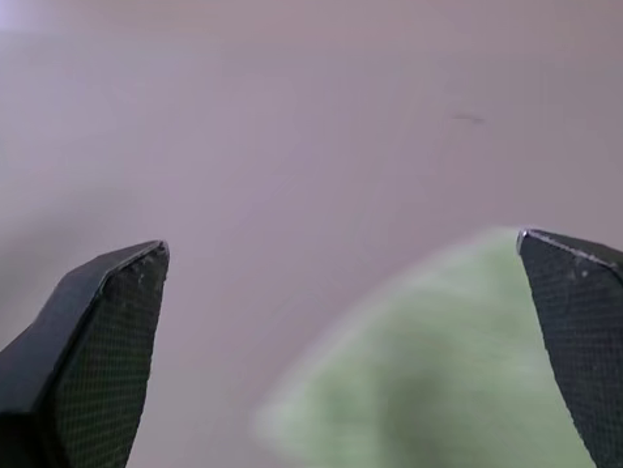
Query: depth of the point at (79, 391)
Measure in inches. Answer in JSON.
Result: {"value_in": 2.5}
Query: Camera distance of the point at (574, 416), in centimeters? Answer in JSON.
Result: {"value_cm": 8.4}
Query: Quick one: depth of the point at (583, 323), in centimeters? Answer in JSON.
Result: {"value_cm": 8.1}
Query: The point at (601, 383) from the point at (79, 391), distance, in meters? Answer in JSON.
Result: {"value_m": 0.073}
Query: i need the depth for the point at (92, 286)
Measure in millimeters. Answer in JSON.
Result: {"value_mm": 71}
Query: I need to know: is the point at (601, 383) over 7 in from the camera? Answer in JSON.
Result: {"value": false}
